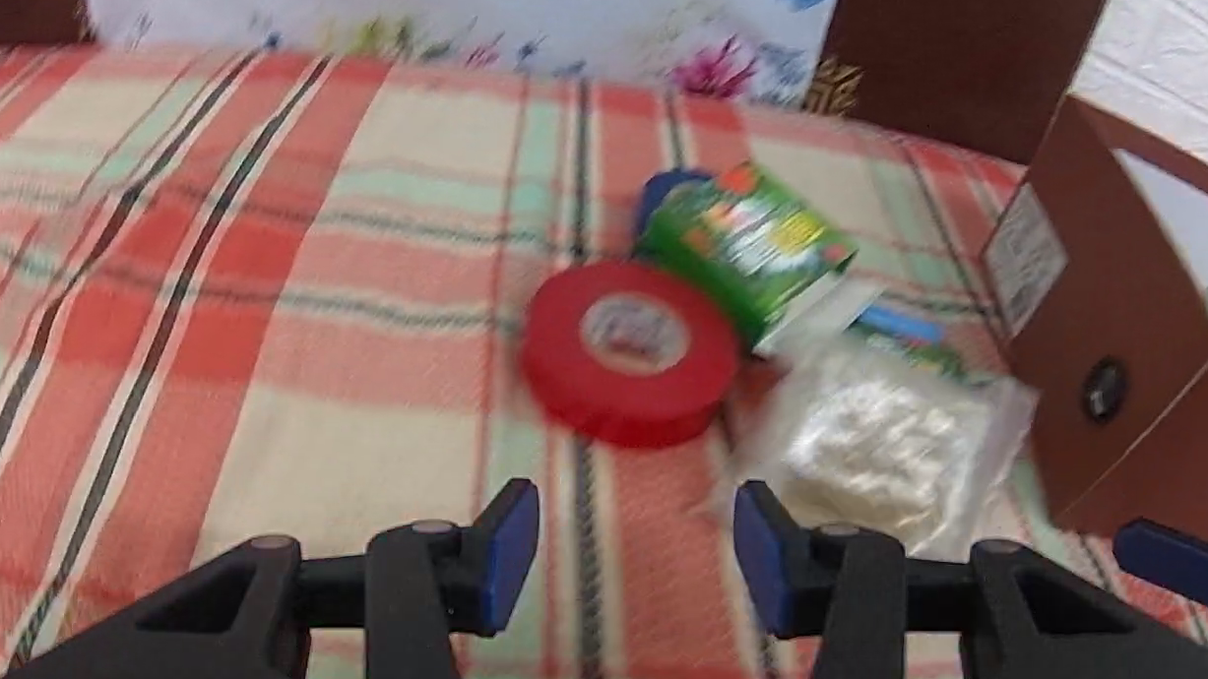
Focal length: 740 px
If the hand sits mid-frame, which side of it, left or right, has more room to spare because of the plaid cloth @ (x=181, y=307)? right
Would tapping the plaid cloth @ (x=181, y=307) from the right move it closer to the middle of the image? no
